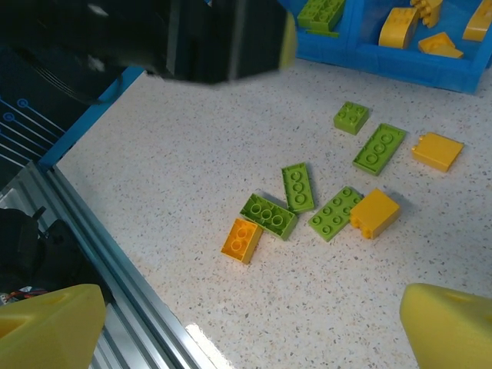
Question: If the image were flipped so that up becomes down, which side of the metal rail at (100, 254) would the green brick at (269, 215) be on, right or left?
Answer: Right.

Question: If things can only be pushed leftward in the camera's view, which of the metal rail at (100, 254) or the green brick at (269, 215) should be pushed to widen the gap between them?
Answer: The metal rail.

